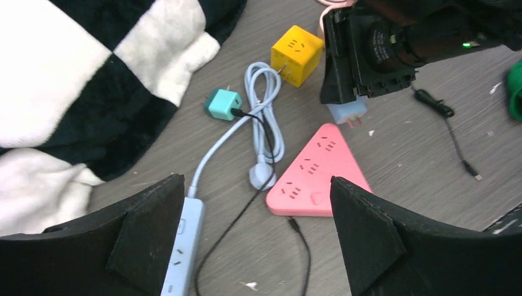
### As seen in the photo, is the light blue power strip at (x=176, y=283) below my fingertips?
yes

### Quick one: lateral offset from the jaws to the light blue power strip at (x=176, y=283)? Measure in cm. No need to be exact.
left by 10

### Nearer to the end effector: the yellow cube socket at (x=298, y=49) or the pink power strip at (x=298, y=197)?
pink power strip

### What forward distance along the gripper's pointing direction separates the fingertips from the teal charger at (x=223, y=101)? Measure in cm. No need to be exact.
23

